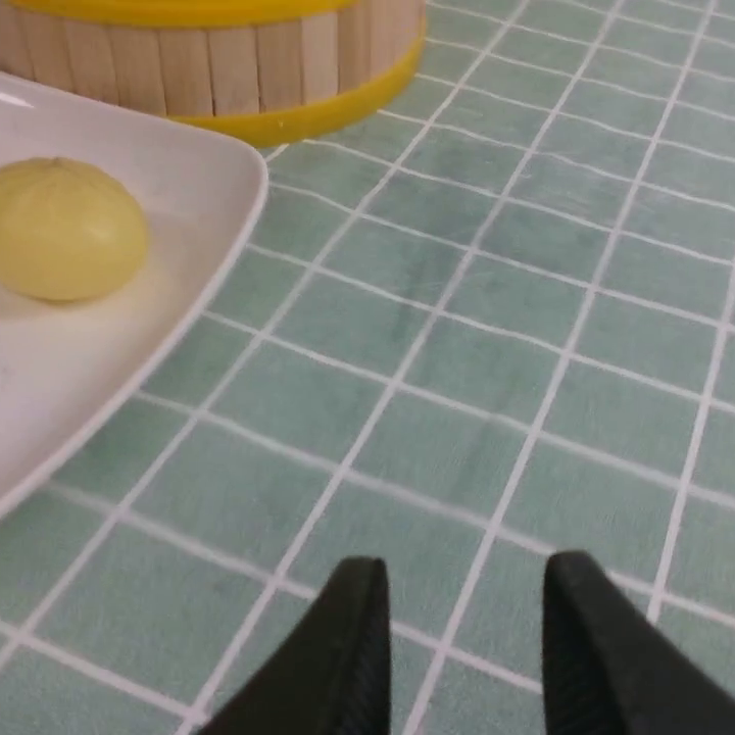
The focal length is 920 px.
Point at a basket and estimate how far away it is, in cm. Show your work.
Location: (266, 69)
Endpoints: (12, 73), (412, 73)
Apparent span = 412 - 12 = 400 px
Actual span ≈ 17.3 cm
Depth = focal length · actual span / apparent span = 920 · 17.3 / 400 = 39.8 cm
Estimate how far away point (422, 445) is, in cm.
28.4
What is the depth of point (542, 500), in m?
0.273
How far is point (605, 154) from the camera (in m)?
0.415
